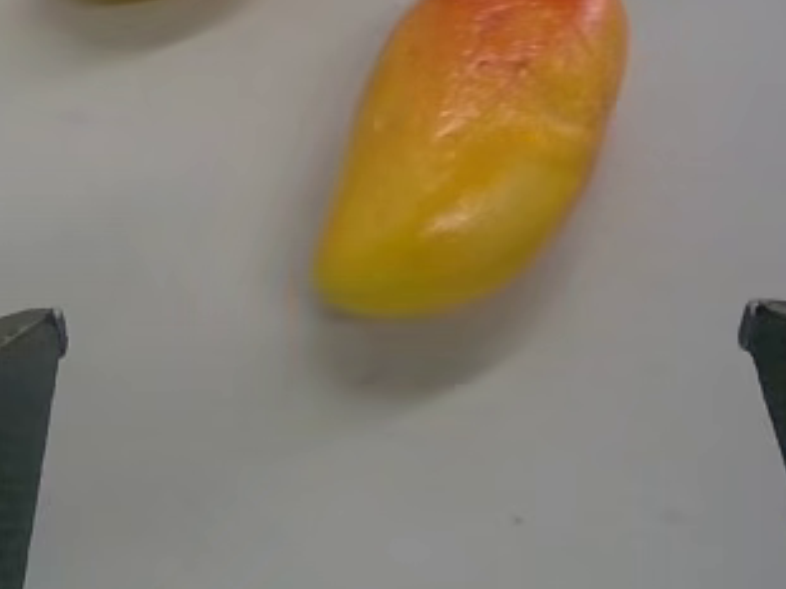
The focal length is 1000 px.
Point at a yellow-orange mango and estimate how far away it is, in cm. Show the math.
Position in the image: (486, 104)
Opposite edges: (361, 101), (586, 176)
Span in pixels = sqrt((586 - 361)^2 + (176 - 101)^2) = 237 px
Real span: about 5.3 cm
Distance = focal length * real span / span in pixels = 1000 * 5.3 / 237 = 22.4 cm
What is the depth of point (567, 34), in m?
0.222
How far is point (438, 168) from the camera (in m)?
0.210
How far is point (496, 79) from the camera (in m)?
0.216
